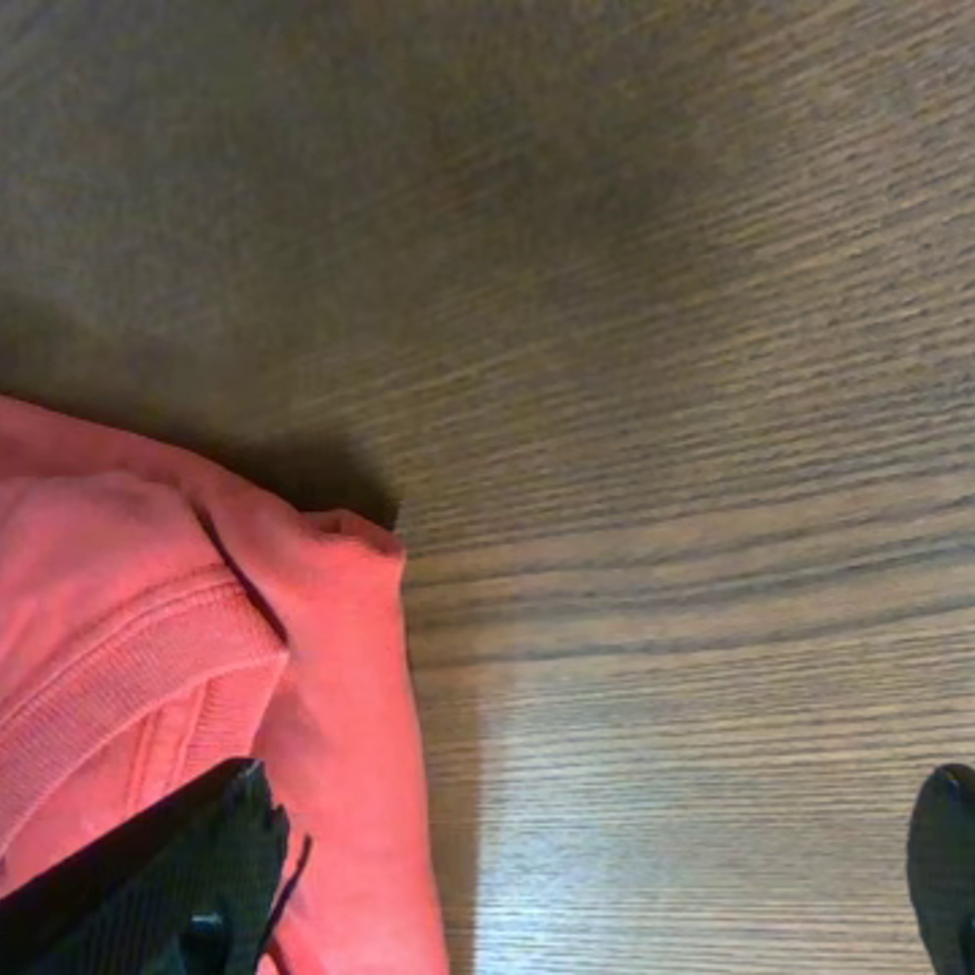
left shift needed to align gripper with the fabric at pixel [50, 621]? yes
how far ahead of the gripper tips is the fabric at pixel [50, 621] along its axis For the fingertips to be even with the fabric at pixel [50, 621], the arm must advance 0.077m.
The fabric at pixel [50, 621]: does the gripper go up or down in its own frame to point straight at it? In the tool frame, the vertical direction toward the fabric at pixel [50, 621] is down.
